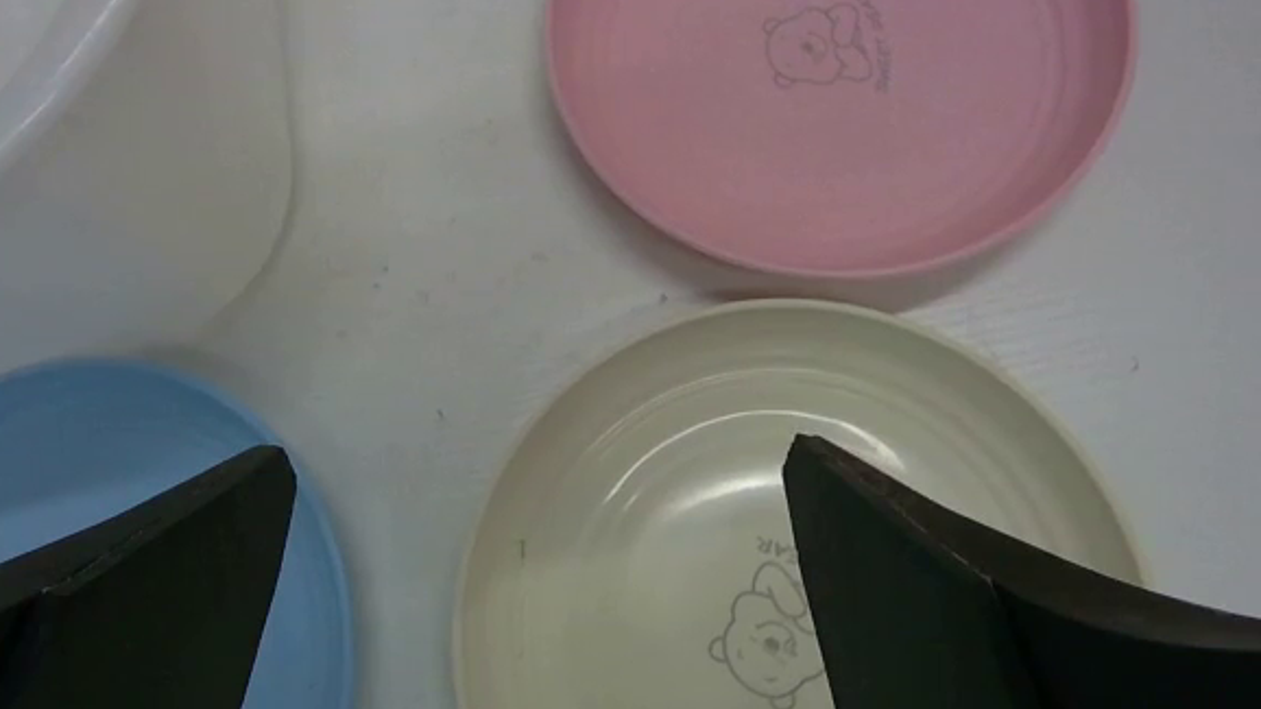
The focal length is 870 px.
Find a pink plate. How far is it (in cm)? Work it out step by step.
Pixel: (841, 38)
Edges: (550, 47), (1133, 47)
Apparent size = 1133 - 550 = 583 px
Actual size ≈ 20.1 cm
Distance = focal length * actual size / apparent size = 870 * 20.1 / 583 = 30.0 cm
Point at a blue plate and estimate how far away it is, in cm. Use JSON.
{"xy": [35, 457], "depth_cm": 30.3}
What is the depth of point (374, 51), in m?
0.342
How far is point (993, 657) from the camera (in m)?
0.077
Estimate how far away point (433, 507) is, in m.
0.289
